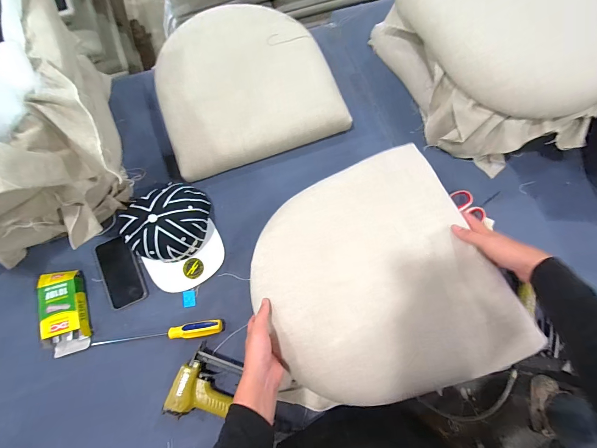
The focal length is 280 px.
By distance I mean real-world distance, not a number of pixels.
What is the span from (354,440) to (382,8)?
114.5 cm

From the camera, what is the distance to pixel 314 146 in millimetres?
752

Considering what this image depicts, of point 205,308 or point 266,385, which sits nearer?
point 266,385

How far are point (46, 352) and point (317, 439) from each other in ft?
1.965

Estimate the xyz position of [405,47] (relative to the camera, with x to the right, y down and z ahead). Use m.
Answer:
(0.290, -0.477, 0.766)

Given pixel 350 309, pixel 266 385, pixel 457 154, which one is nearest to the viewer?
pixel 266 385

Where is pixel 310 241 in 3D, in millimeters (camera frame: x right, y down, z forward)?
(23, 35, 577)

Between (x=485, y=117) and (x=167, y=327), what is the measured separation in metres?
0.873

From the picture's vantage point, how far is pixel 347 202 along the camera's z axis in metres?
0.599

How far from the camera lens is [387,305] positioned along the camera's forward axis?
0.527m

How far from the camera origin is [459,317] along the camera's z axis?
488 mm

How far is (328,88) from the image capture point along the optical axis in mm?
736

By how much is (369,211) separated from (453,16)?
465mm

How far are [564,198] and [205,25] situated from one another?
1037 mm

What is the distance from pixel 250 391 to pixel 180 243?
324 millimetres

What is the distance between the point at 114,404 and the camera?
1.989ft

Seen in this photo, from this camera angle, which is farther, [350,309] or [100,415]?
[100,415]

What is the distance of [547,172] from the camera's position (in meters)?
0.744

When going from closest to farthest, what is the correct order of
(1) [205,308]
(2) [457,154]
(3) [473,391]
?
1. (1) [205,308]
2. (2) [457,154]
3. (3) [473,391]

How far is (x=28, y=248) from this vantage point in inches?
26.42

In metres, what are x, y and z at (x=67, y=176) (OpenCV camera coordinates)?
(-0.391, -0.081, 0.477)

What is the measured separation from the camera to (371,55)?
0.846m

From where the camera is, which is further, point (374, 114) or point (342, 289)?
point (374, 114)
